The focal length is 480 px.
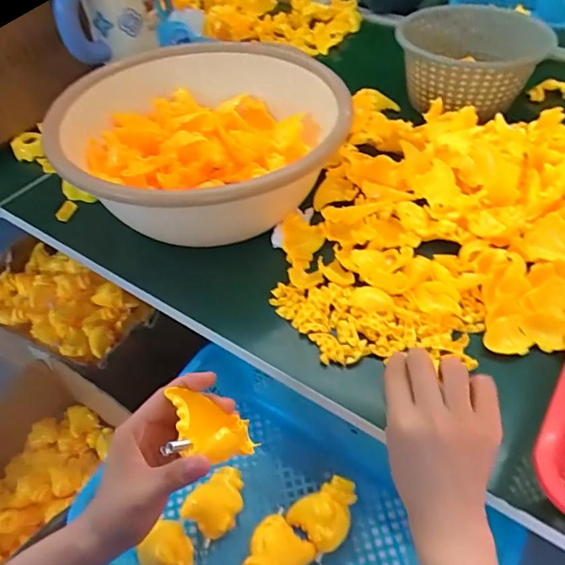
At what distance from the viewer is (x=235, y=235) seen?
560 mm

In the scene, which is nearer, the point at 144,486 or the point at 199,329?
the point at 144,486

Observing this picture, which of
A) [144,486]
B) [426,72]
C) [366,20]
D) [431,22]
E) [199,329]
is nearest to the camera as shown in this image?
[144,486]

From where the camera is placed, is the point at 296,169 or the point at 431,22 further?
the point at 431,22

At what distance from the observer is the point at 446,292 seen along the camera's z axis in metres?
0.50

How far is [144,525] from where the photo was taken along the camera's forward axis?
33.5cm

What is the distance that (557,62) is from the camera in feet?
2.64

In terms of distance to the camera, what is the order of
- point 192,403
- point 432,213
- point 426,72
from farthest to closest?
point 426,72
point 432,213
point 192,403

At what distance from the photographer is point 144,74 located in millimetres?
673

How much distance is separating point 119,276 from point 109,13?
0.39 m

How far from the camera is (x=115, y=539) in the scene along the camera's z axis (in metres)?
0.34

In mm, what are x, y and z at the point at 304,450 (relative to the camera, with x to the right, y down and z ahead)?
(25, 192, 552)

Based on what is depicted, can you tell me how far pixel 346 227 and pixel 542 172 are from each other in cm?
25.8

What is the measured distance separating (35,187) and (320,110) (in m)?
0.42

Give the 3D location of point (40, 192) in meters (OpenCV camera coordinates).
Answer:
(-0.333, -0.123, 0.665)

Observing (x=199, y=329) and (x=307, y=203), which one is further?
(x=307, y=203)

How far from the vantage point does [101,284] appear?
1026 millimetres

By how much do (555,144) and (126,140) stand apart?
0.56 meters

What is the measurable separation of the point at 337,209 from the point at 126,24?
0.41 m

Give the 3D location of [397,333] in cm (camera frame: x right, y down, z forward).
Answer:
(11.4, 5.0, 48.0)

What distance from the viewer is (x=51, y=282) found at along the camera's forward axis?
1.03 metres

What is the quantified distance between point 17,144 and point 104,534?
60.5cm

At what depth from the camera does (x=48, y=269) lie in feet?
3.54
